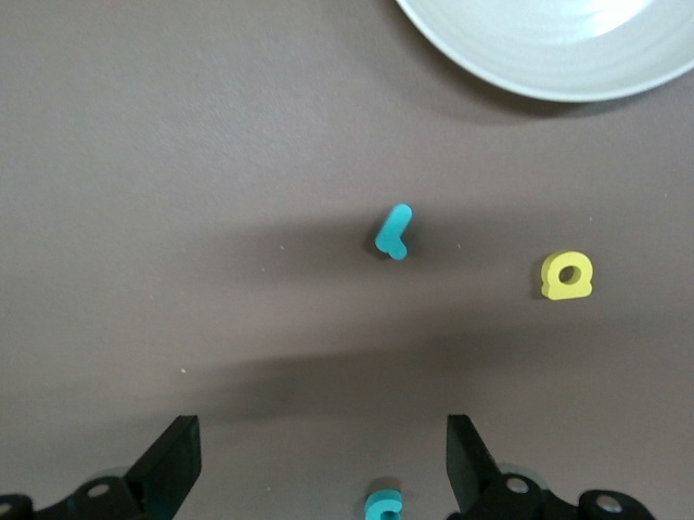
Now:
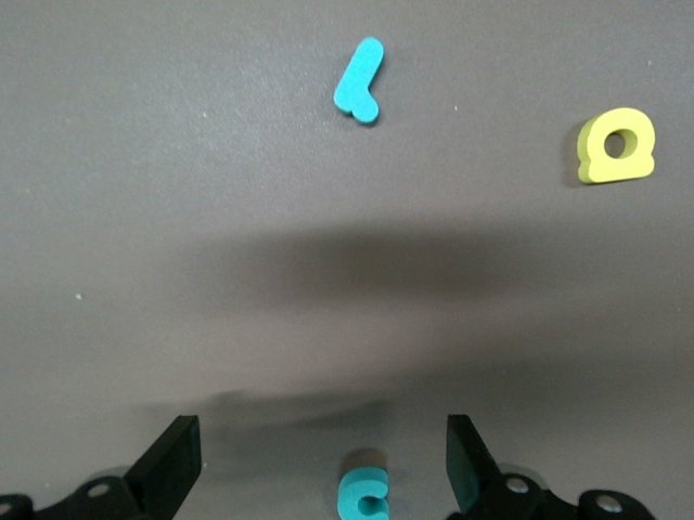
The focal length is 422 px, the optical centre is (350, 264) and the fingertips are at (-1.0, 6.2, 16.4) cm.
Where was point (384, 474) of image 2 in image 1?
[399, 495]
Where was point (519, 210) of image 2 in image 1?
[501, 314]
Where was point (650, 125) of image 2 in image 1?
[589, 263]
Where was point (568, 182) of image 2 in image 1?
[534, 296]
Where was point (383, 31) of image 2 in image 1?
[411, 199]
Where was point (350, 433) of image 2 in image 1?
[375, 466]
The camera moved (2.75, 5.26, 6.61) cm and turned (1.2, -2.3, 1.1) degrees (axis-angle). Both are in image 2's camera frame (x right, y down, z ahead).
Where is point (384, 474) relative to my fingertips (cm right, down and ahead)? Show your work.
In image 1: (399, 495)
Lens distortion: small
Without the rotation = (399, 495) rotated by (-1.2, 2.3, -1.1) degrees = (422, 507)
Parallax in x = 422 − 384 = 38 px
Pixels from centre = 422 − 350 = 72 px
Depth = (focal length × move right − pixels from centre × move ahead) ÷ parallax = (422 × 2.75 − 72 × 6.61) ÷ 38 = (1160.5 − 475.92) ÷ 38 = 684.58 ÷ 38 = 18.0 cm
Right of the camera ≈ 1.5 cm
Down from the camera ≈ 9.1 cm
Offset = (right, down, depth) − fingertips = (1.5, 9.1, 18.0) − (-1.0, 6.2, 16.4) = (2.5, 2.9, 1.6) cm
Between the fingers? no
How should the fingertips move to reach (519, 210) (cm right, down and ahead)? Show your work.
In image 1: (501, 314)
Lens distortion: small
Without the rotation = (501, 314) rotated by (-1.2, 2.3, -1.1) degrees = (522, 321)
Parallax in y = 321 − 210 = 111 px
Pixels from centre = 321 − 264 = 57 px
Depth = (focal length × move down − pixels from centre × move ahead) ÷ parallax = (422 × 5.26 − 57 × 6.61) ÷ 111 = (2219.72 − 376.77) ÷ 111 = 1842.95 ÷ 111 = 16.6 cm
Right of the camera = (x − centre x) × depth ÷ focal length = (519 − 350) × 16.6 ÷ 422 = 6.6 cm
Down from the camera = (y − centre y) × depth ÷ focal length = (210 − 264) × 16.6 ÷ 422 = -2.1 cm
Offset = (right, down, depth) − fingertips = (6.6, -2.1, 16.6) − (-1.0, 6.2, 16.4) = (7.6, -8.3, 0.2) cm
Between the fingers? no
